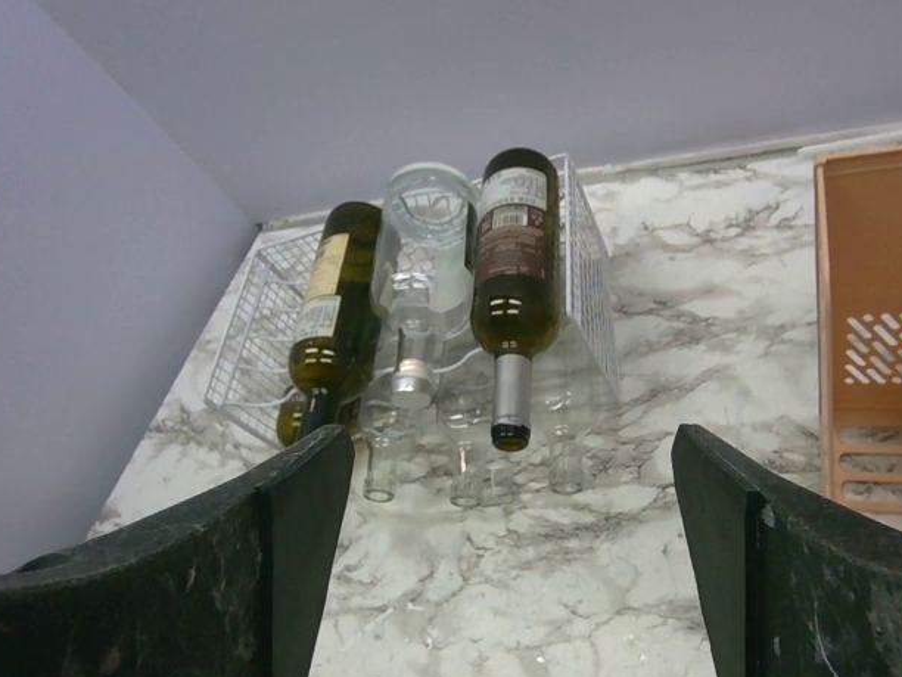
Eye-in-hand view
Input: Horizontally speaking, is the wine bottle seen at (339, 323) right of the tool tip?
[A] Yes [B] No
Output: B
Input: How far is the wine bottle seen at (339, 323) beyond where the jaws currently end, along the gripper axis?
[A] 246.2cm [B] 29.9cm [C] 60.4cm [D] 121.9cm
Output: B
